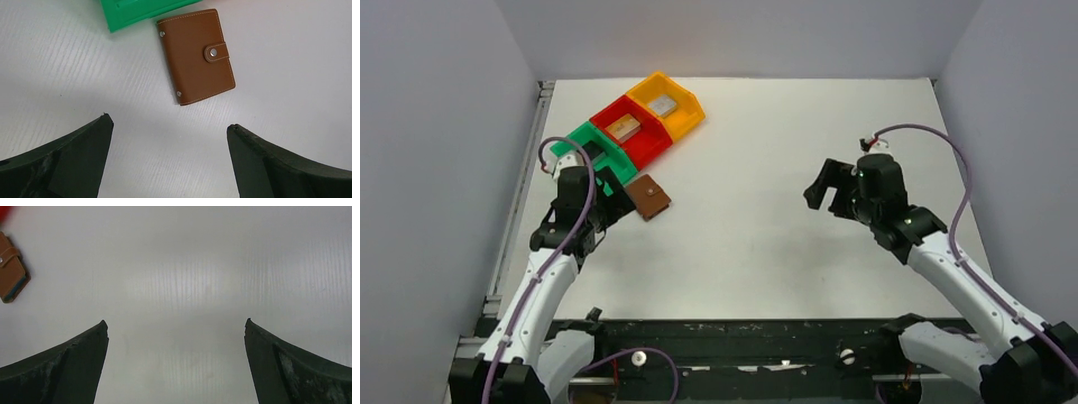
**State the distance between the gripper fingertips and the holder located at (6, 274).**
40.1 cm

